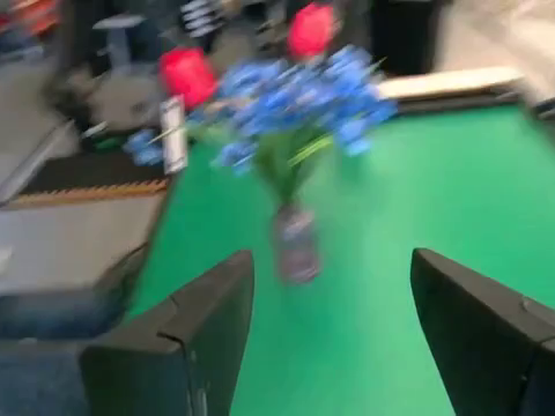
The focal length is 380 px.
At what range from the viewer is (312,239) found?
1.579 ft

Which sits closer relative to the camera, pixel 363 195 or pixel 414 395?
pixel 414 395

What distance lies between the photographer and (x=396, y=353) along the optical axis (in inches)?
16.89

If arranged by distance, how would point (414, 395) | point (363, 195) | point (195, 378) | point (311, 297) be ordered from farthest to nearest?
1. point (363, 195)
2. point (311, 297)
3. point (414, 395)
4. point (195, 378)

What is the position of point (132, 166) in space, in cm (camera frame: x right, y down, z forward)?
(-30.7, -8.7, 80.9)

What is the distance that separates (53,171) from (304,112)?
0.740 meters

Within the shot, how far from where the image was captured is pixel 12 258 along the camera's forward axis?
0.654 m

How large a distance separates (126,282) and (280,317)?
227 millimetres

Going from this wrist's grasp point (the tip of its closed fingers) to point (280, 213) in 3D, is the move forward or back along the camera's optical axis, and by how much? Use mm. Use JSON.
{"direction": "forward", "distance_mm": 364}

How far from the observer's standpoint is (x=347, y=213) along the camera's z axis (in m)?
0.609

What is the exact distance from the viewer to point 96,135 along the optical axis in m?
0.897

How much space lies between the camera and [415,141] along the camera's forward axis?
0.725m

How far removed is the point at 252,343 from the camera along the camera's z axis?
0.469 metres

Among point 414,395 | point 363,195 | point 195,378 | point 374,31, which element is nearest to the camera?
point 195,378

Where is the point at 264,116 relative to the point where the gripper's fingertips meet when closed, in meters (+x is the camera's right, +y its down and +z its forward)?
(-0.027, -0.100, 0.227)

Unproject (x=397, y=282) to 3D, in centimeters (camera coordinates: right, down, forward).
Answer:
(16.2, 10.0, 49.9)

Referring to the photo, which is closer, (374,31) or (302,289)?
(302,289)

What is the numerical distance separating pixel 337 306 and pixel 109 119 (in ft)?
2.352

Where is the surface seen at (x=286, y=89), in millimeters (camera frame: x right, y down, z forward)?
(8, -103, 325)

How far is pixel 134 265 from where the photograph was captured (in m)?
0.571

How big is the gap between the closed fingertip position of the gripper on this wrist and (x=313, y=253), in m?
0.391

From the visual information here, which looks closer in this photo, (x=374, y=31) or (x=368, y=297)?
(x=368, y=297)

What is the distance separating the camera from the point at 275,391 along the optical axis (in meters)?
0.421

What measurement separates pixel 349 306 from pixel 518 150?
44.8 centimetres

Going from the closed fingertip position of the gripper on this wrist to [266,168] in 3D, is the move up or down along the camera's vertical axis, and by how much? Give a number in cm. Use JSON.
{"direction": "up", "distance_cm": 6.0}

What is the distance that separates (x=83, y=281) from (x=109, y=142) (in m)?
0.419

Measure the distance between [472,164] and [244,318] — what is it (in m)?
0.669
